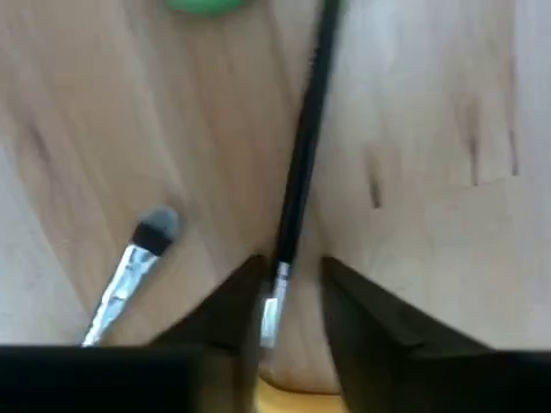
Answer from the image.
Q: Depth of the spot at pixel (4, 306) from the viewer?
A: Approx. 95mm.
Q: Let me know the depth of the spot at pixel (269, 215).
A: Approx. 86mm.
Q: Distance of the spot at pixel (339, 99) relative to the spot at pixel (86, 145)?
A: Approx. 55mm.
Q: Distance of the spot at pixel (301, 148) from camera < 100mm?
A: Yes.
